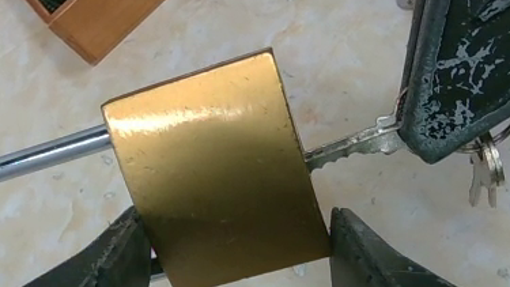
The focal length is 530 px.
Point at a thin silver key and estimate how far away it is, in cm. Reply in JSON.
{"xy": [380, 139], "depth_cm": 13.6}
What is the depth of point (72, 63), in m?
0.39
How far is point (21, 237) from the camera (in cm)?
33.6
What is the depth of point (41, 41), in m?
0.41
